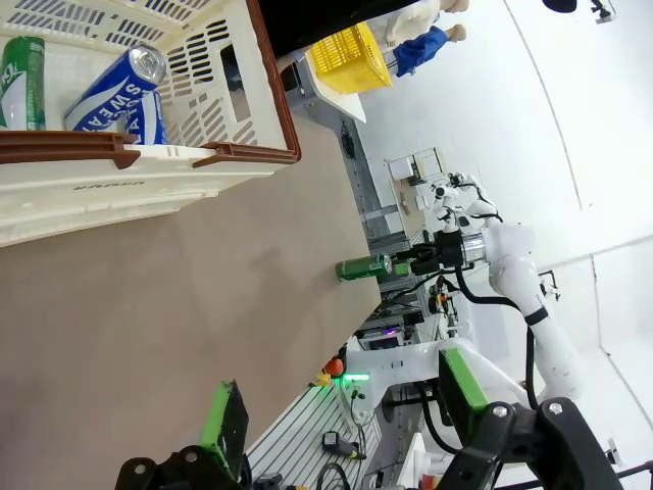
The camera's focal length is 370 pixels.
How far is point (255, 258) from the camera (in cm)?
64.5
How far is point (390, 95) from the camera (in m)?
4.06
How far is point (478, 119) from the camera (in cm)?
374.0
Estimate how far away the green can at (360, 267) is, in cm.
100.0
